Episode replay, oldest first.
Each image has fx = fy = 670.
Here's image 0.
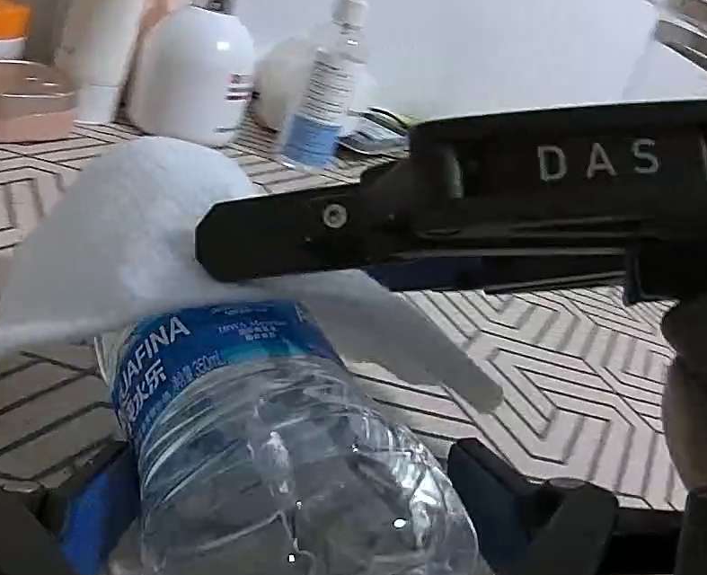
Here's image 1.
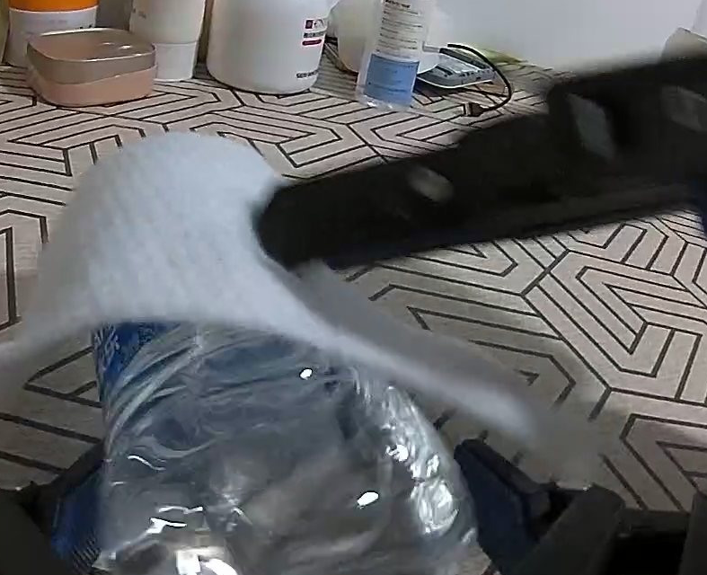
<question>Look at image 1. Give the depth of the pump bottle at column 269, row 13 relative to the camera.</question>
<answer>38.2 cm</answer>
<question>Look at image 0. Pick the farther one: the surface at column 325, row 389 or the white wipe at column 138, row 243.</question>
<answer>The white wipe at column 138, row 243</answer>
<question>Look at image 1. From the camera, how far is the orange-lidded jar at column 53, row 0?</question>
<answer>36.2 cm</answer>
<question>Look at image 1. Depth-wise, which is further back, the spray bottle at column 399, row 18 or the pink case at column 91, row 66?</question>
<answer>The spray bottle</answer>
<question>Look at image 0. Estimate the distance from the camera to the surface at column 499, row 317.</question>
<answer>34.7 cm</answer>
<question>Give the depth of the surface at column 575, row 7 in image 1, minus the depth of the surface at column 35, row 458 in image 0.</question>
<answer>48.4 cm</answer>
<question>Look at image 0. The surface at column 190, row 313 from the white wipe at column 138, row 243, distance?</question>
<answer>2.2 cm</answer>
